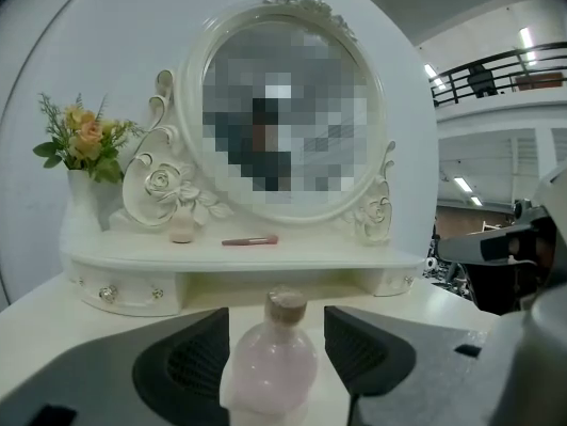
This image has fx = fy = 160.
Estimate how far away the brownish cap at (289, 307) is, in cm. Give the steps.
True span ≈ 2.7 cm
Edge pixels: (266, 299), (304, 312)
Apparent span = √((304 − 266)² + (312 − 299)²) = 40 px
Distance from the camera = focal length × true span ÷ apparent span = 160 × 2.7 ÷ 40 = 10.8 cm
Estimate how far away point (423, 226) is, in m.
0.50
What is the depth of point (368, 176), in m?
0.37
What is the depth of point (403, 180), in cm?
42.2
